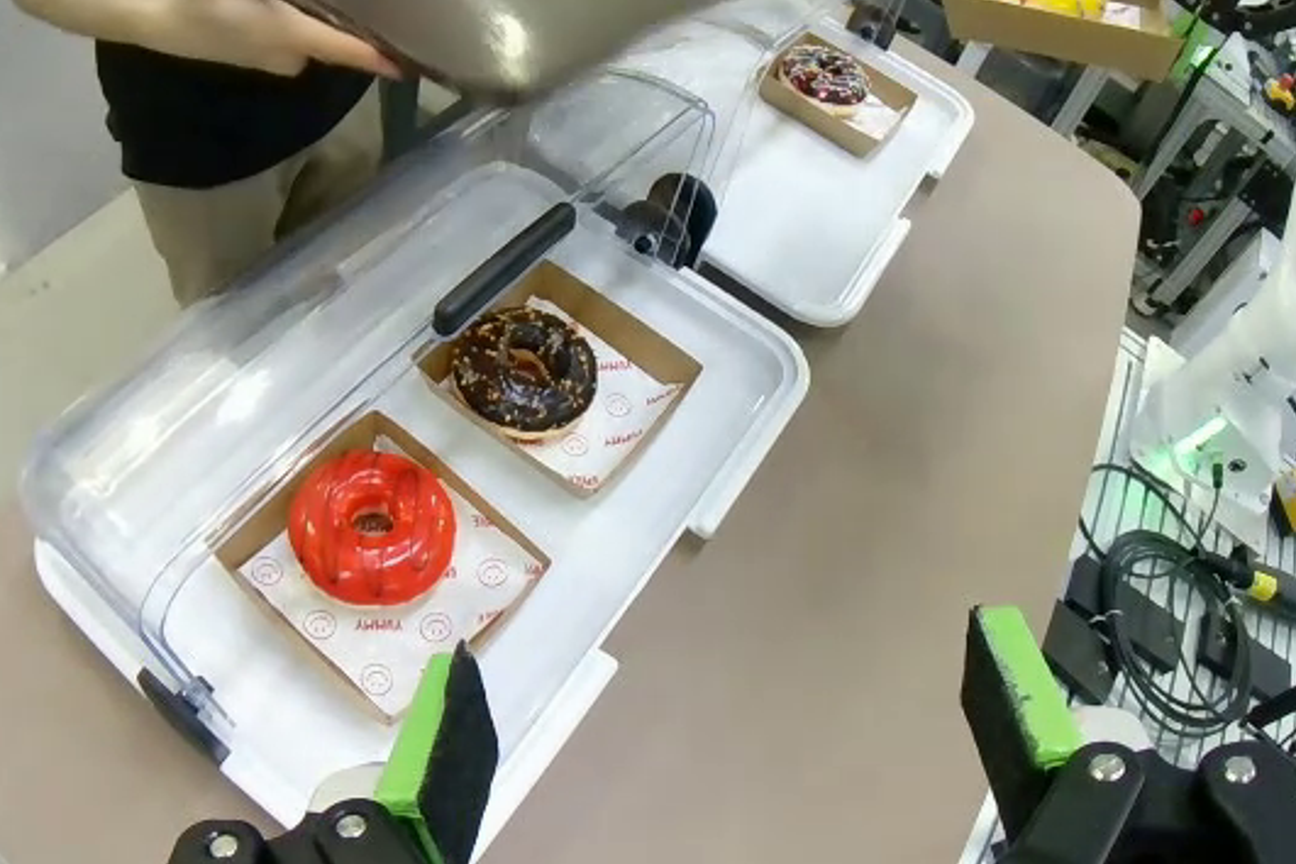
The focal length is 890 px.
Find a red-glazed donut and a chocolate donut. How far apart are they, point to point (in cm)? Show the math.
Red-glazed donut: at (372, 521), depth ≈ 50.0 cm
Chocolate donut: at (525, 369), depth ≈ 59.0 cm
Gap in the image plane ≈ 12.2 cm
Depth gap = 59.0 - 50.0 = 9.0 cm
Distance = √(gap in the image plane² + depth gap²) = √(12.2² + 9.0²) = 15.2 cm
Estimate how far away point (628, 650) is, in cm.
53.2
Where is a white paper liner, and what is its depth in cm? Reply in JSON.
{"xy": [379, 645], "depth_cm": 45.8}
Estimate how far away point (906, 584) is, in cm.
64.9
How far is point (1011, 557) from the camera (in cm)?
70.7
